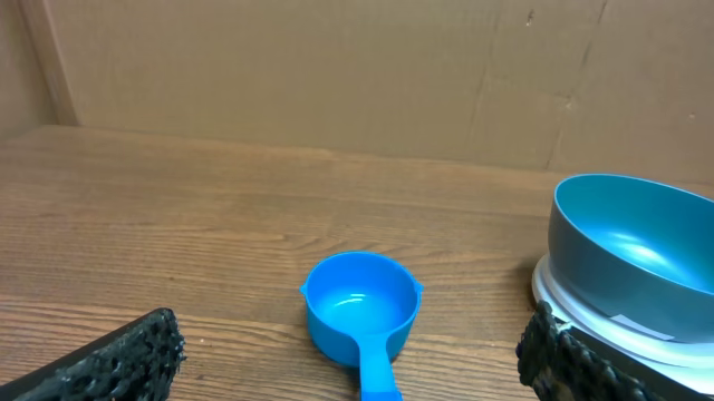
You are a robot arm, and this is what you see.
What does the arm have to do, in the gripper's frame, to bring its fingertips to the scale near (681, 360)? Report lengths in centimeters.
23.1 to the right, 14.2 down, 11.0 forward
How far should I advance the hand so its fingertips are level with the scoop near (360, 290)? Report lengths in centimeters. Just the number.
17.7
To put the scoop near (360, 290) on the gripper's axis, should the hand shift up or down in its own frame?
down
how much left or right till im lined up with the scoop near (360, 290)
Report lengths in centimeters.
0.3 to the right
